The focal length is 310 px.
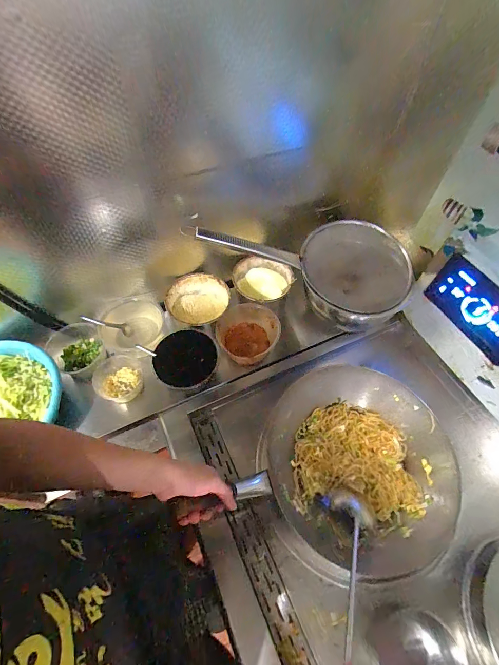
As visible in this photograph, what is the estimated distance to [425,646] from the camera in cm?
59.1

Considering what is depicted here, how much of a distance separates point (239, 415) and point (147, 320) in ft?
1.230

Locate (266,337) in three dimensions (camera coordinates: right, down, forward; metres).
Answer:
(0.049, 0.014, 0.889)

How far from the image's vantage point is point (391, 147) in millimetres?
868

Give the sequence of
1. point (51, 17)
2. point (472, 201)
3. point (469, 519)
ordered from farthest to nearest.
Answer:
point (469, 519) > point (472, 201) > point (51, 17)

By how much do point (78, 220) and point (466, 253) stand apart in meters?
0.855

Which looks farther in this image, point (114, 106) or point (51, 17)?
point (114, 106)

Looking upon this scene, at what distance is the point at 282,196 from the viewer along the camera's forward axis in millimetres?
998

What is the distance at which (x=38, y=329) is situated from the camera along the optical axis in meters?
0.815

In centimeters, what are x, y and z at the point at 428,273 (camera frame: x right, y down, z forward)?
(47.5, -15.7, 83.3)

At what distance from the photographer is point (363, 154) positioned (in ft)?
2.931

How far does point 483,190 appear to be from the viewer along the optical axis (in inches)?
27.25

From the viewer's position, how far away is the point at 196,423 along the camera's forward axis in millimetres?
832

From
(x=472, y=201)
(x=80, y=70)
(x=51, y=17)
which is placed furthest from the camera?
(x=472, y=201)

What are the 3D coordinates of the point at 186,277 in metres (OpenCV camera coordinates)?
(-0.185, -0.161, 0.915)

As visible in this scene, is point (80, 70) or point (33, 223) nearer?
point (80, 70)

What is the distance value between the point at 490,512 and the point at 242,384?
73.1 cm

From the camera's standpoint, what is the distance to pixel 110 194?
68.4 centimetres

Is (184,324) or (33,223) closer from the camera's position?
(33,223)

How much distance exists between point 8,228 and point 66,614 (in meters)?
0.665

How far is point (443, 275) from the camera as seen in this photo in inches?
30.76

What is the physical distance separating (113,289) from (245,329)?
38.6 cm

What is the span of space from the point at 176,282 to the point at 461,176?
0.762 m
